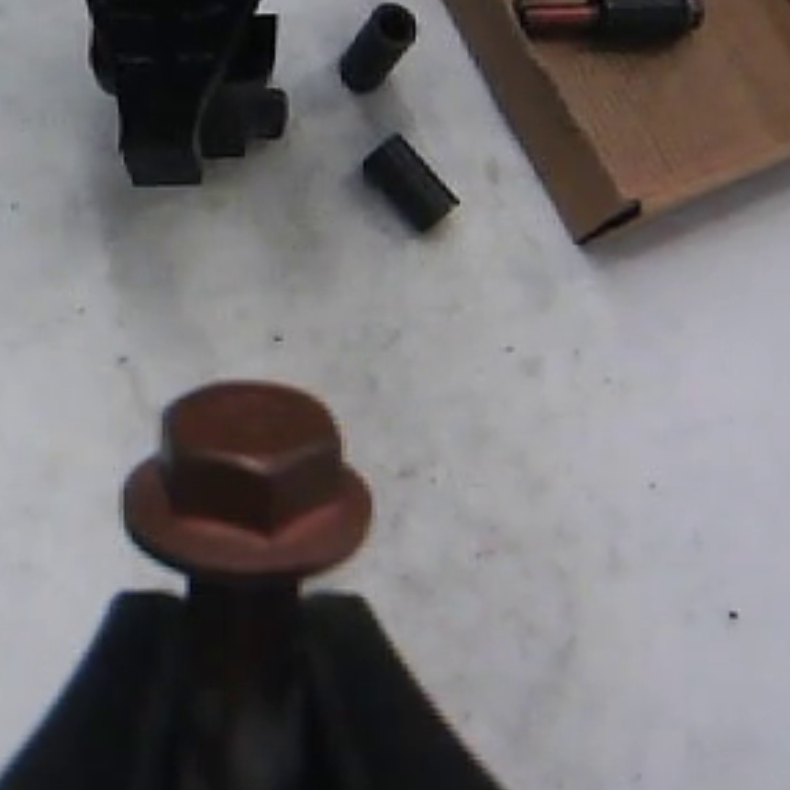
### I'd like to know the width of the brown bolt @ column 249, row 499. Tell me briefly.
The brown bolt @ column 249, row 499 measures 1.9 centimetres across.

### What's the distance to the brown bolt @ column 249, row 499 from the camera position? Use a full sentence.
The distance from the camera to the brown bolt @ column 249, row 499 comes out to 10.4 centimetres.

